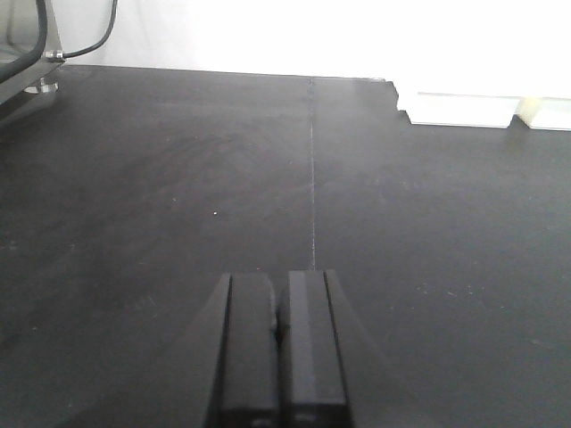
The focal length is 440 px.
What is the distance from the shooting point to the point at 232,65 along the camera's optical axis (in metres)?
0.790

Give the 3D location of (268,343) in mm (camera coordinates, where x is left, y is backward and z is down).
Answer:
(2, -87, 29)

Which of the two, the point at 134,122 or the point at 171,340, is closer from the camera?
the point at 171,340

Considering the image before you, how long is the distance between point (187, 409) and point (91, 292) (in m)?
0.286

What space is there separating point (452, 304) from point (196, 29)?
631 mm

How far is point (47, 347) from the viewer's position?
0.921 feet

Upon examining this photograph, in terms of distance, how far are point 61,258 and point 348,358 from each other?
328 millimetres

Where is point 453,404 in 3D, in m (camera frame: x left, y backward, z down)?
(-0.102, -0.257, 0.121)

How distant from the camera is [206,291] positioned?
325mm

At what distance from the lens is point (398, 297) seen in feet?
1.073

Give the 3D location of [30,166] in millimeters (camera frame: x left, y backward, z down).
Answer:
(261, -472, -30)

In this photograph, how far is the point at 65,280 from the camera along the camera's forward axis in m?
0.331

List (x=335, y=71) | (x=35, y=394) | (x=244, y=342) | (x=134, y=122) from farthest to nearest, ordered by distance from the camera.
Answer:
(x=335, y=71) → (x=134, y=122) → (x=35, y=394) → (x=244, y=342)

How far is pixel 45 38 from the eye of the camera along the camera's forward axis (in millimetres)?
624

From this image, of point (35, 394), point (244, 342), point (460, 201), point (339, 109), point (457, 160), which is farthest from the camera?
point (339, 109)

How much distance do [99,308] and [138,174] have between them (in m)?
0.187

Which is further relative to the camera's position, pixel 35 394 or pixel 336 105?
pixel 336 105

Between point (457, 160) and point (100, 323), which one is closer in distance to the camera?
point (100, 323)

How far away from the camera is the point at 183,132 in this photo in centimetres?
55.8

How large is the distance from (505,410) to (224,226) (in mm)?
243

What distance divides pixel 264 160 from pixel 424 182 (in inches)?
6.88

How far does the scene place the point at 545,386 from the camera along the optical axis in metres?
0.270

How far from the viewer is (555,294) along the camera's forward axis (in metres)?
0.338
